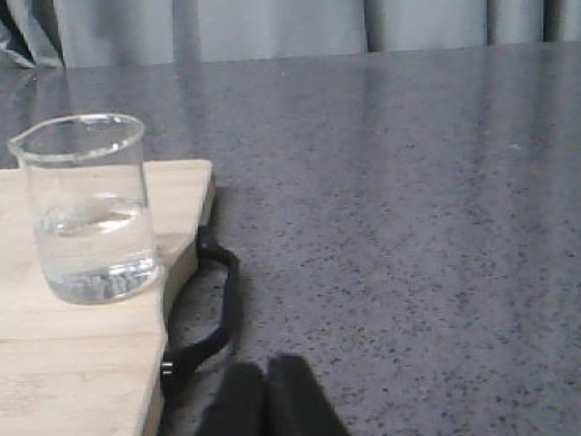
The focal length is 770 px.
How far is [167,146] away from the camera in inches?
20.27

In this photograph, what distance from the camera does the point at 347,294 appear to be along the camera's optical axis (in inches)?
12.63

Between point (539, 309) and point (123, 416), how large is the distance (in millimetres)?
166

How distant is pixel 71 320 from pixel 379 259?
0.458 ft

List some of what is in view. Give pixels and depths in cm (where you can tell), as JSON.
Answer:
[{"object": "glass beaker", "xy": [88, 209]}, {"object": "black handle", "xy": [206, 309], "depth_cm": 31.6}]

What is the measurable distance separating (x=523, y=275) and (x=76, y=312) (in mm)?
183

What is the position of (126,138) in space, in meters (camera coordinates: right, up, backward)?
(-0.062, 0.030, -0.289)

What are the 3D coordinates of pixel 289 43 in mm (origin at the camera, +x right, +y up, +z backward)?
(-1, 167, -729)

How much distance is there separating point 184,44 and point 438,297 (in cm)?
51.7

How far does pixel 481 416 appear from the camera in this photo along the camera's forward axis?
0.249 m

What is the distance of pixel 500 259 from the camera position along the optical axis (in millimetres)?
342

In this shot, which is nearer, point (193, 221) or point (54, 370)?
point (54, 370)

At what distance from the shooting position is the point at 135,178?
0.282 meters

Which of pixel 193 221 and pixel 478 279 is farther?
pixel 193 221

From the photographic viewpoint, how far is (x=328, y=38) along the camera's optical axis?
72.6 cm

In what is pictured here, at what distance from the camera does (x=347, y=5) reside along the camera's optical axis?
0.715m

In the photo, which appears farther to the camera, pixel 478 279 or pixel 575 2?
pixel 575 2

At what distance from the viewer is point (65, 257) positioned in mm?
278
